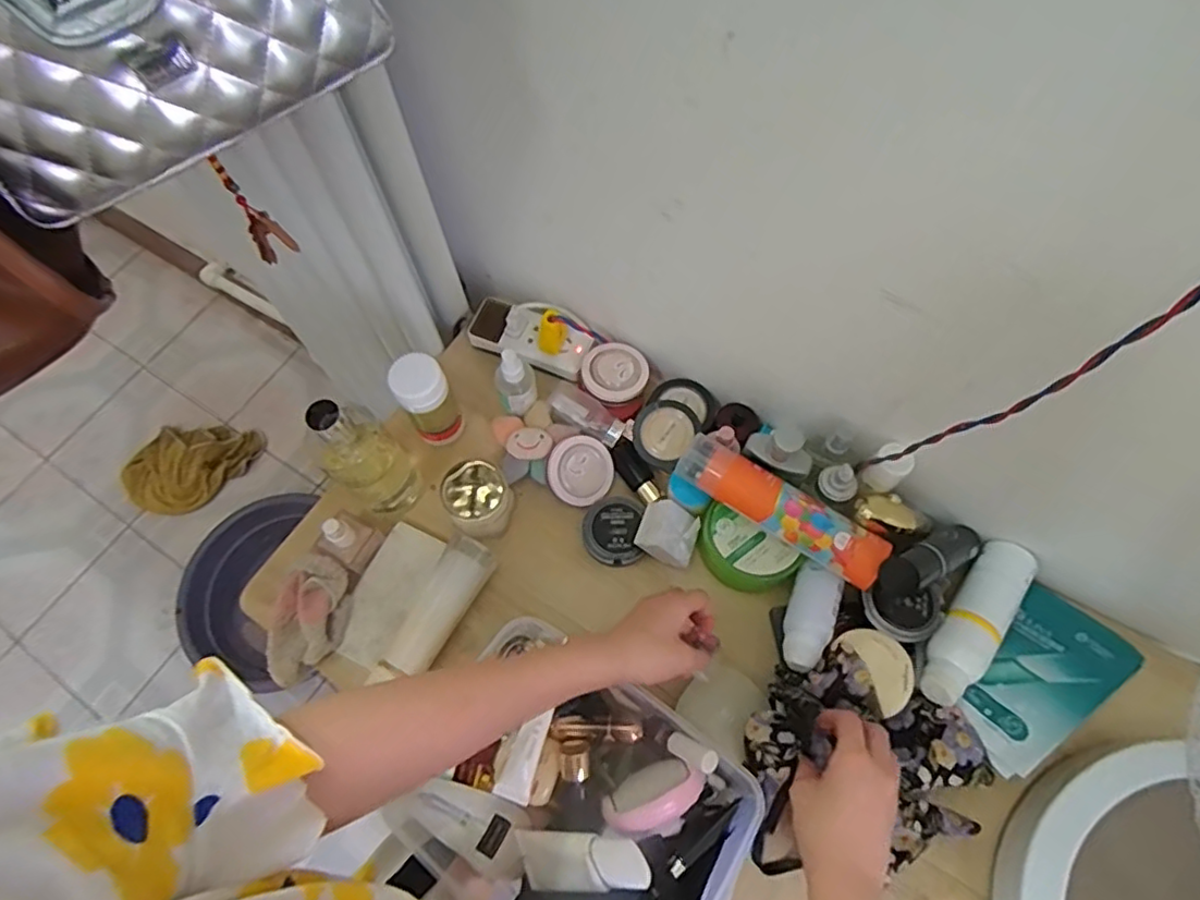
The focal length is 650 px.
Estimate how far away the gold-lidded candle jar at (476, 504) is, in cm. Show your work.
Opposite edges: (476, 459), (476, 538)
True span ≈ 7.9 cm
Apparent span = 538 - 459 = 79 px
Distance from the camera = focal length × true span / apparent span = 650 × 7.9 / 79 = 65.0 cm
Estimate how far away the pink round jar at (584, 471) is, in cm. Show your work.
Opposite edges: (580, 434), (580, 508)
True span ≈ 7.6 cm
Apparent span = 508 - 434 = 74 px
Distance from the camera = focal length × true span / apparent span = 650 × 7.6 / 74 = 66.8 cm
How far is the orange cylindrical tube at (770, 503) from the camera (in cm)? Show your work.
Opposite edges: (686, 453), (880, 569)
True span ≈ 21.1 cm
Apparent span = √((880 - 686)² + (569 - 453)²) = 226 px
Distance from the camera = focal length × true span / apparent span = 650 × 21.1 / 226 = 60.7 cm
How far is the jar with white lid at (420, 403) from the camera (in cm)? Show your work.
Opposite edges: (403, 355), (447, 444)
True span ≈ 10.2 cm
Apparent span = √((447 - 403)² + (444 - 355)²) = 99 px
Distance from the camera = focal length × true span / apparent span = 650 × 10.2 / 99 = 67.0 cm
